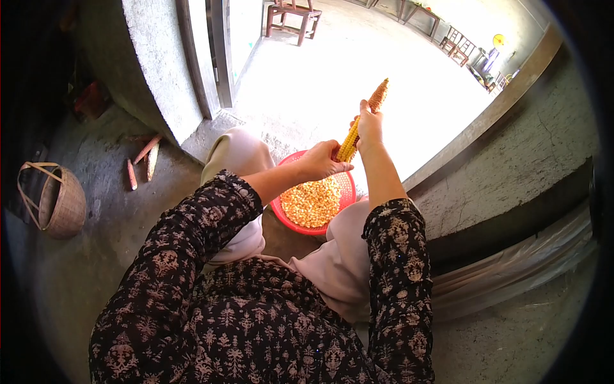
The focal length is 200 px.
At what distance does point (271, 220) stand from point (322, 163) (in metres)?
0.509

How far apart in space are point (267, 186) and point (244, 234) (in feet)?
0.408

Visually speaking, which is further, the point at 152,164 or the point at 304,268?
the point at 152,164

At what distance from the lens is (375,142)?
30.4cm

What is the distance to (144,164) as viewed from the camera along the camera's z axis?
0.763m

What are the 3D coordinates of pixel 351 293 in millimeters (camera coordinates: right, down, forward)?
(86, 183, 323)

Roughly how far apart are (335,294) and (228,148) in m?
0.326

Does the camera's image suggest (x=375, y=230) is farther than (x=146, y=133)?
No

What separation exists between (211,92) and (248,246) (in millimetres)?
715

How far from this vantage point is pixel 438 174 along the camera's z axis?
1.533 ft

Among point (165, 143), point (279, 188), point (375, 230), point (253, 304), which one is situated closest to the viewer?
point (253, 304)

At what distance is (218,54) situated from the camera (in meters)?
0.577

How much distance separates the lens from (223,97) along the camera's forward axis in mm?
811

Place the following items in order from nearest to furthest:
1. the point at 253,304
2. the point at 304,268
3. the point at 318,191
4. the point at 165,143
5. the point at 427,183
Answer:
the point at 253,304 → the point at 304,268 → the point at 427,183 → the point at 318,191 → the point at 165,143

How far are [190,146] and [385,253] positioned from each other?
0.914 meters

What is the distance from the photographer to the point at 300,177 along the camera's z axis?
343mm

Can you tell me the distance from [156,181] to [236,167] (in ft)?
2.525

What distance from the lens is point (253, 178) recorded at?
0.305m

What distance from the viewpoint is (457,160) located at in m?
0.389

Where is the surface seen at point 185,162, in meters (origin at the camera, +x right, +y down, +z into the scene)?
(-0.592, -0.156, 0.839)

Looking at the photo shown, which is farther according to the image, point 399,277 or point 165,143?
point 165,143

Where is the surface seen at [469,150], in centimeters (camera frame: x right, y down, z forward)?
(40.0, -10.4, 34.5)

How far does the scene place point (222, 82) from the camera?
2.374 feet
